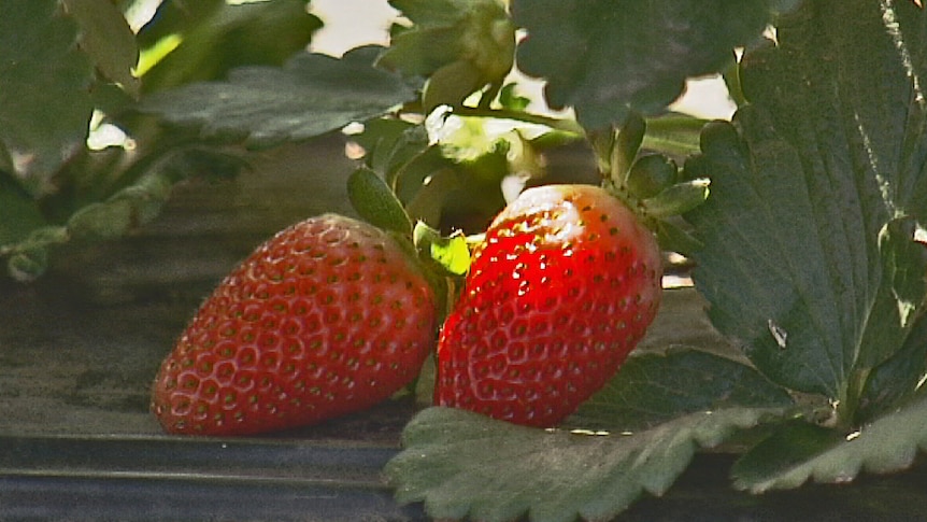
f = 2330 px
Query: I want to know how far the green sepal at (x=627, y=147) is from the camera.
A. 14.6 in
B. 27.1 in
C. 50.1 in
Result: A
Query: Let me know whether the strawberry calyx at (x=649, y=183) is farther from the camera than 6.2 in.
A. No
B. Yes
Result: B
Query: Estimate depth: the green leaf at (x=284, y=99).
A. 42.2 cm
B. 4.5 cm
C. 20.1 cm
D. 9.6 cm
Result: A
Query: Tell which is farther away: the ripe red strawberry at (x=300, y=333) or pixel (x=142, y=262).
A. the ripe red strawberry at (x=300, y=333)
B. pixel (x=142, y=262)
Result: B
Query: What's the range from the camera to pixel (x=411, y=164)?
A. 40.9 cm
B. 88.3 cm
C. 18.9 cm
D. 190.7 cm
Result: A
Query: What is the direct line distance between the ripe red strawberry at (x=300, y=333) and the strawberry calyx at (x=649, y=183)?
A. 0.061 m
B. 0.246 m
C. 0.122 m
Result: A
